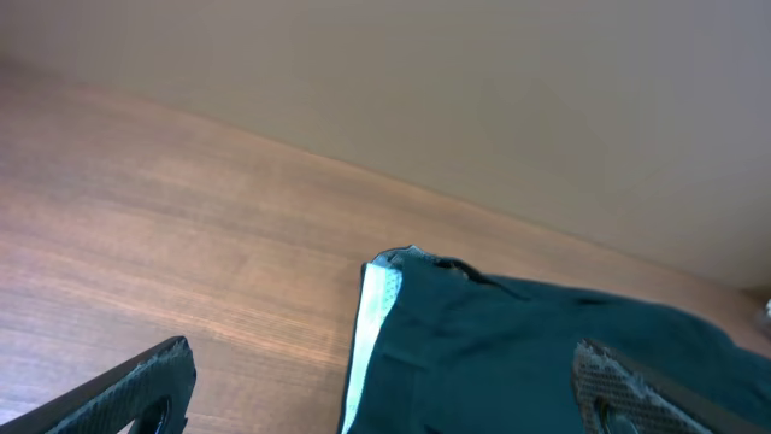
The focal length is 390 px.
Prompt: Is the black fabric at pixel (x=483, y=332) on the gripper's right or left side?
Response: right

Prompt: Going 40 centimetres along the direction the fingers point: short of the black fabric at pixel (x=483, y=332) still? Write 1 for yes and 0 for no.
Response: 0

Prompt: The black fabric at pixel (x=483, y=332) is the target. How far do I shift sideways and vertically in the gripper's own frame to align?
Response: right 8.8 centimetres; down 17.6 centimetres

